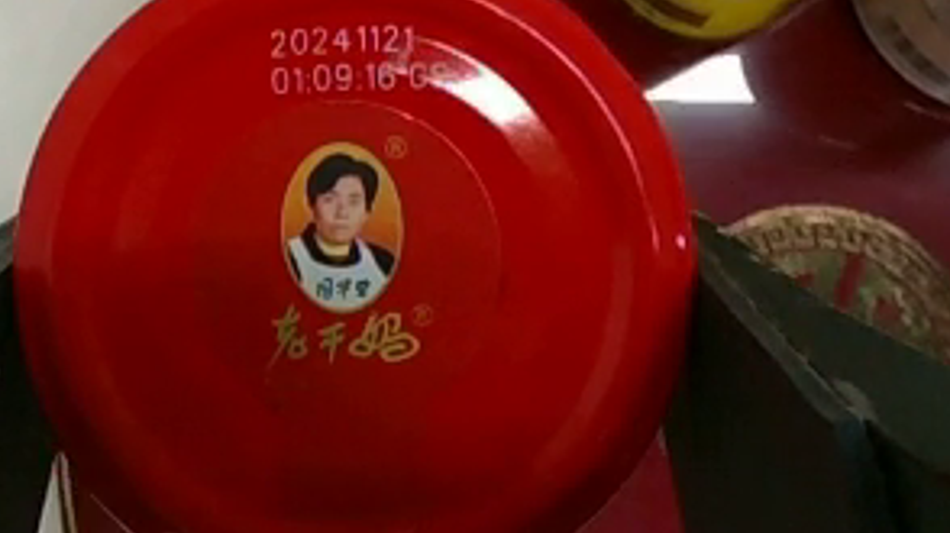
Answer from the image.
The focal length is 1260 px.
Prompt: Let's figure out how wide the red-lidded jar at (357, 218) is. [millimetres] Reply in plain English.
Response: The red-lidded jar at (357, 218): about 65 millimetres.

